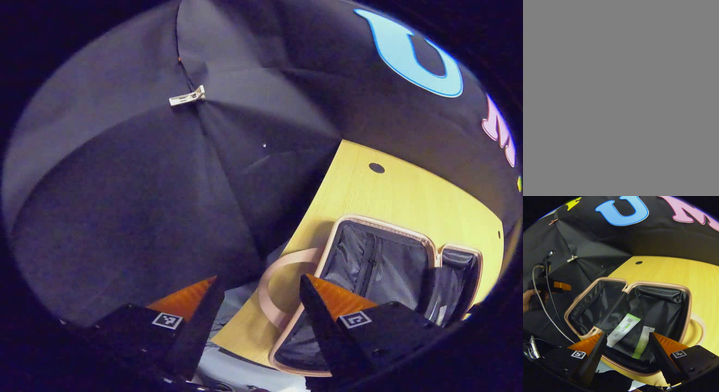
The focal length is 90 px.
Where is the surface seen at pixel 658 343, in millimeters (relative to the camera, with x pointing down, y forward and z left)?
(73, 88, -48)

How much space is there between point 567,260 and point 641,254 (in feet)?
2.04

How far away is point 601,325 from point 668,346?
230 millimetres

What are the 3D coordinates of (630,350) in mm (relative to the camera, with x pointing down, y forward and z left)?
(202, 223, -27)

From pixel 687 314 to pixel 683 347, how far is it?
16.1 cm

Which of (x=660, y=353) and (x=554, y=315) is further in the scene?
(x=554, y=315)

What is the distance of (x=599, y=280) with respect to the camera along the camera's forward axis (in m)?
0.48

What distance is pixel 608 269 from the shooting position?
771mm

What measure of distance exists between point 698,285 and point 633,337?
38.8 centimetres

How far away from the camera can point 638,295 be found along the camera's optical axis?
1.193 ft

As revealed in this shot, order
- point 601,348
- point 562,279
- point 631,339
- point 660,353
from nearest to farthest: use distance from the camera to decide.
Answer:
1. point 660,353
2. point 601,348
3. point 631,339
4. point 562,279

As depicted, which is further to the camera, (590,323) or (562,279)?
(562,279)

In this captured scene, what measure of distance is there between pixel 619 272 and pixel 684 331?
0.57 m

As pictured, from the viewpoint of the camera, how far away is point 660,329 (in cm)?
24.2

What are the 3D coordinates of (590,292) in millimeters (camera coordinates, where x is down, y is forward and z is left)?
(-13, 451, 164)

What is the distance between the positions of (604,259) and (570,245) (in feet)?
1.22

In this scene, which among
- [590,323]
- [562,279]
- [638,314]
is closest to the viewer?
[638,314]

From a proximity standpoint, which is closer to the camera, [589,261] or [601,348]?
[601,348]

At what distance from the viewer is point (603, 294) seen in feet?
1.51

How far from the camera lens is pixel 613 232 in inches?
18.86

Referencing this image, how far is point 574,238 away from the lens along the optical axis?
0.54 meters

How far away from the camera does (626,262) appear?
2.281 feet

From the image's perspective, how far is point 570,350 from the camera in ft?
0.21
